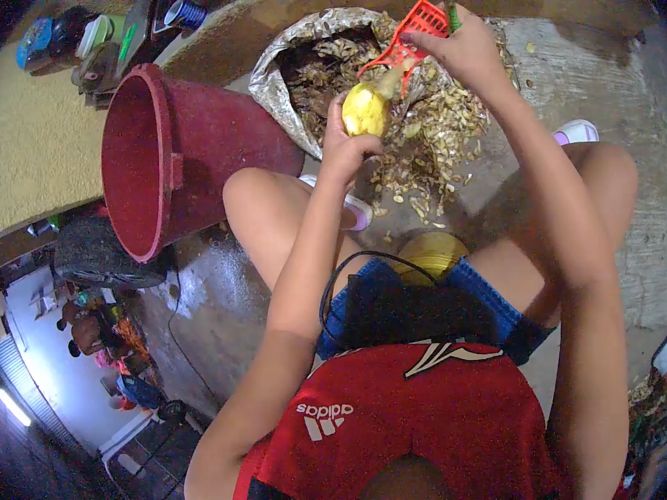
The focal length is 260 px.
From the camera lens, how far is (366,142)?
0.284 m

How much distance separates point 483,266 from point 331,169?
636mm

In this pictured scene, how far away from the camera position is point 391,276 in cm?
40.0

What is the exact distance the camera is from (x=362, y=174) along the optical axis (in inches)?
29.36

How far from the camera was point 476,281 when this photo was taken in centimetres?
32.7

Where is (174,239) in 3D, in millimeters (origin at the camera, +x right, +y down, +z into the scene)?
(-875, -54, 1219)

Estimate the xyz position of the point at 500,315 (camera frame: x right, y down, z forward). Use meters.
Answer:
(0.221, 0.088, 0.283)

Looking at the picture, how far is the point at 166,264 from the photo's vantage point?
1.307 metres

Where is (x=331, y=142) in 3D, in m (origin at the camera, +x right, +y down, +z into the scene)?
(-0.003, -0.136, 0.306)

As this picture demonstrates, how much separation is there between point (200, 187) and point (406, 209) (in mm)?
892

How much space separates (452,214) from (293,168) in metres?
0.473

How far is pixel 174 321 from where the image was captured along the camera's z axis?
149.2cm

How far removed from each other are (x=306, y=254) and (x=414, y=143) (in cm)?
50.7

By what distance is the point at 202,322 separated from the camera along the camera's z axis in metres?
1.344

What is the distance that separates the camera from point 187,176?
103.8 cm

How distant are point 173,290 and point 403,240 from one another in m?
1.367

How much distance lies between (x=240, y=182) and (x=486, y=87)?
34.9 centimetres

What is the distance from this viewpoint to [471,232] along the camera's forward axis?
0.682 meters
